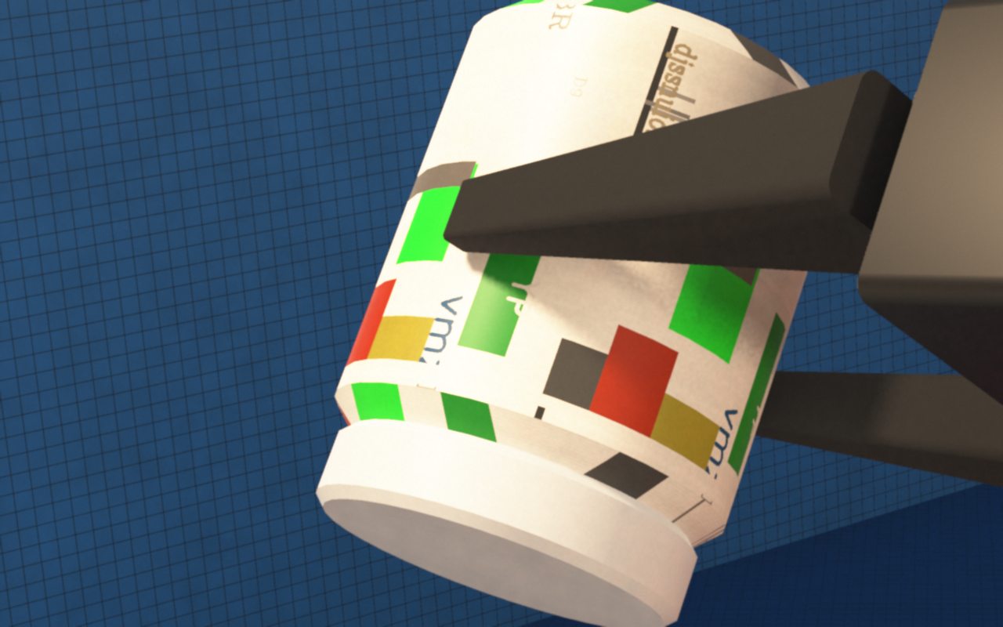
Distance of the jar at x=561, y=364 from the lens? Depth: 0.38 metres.
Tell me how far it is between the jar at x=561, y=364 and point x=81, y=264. Estimated: 2.19 metres.
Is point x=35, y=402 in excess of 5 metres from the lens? no
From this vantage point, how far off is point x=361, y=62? Looks like 2.67 metres.
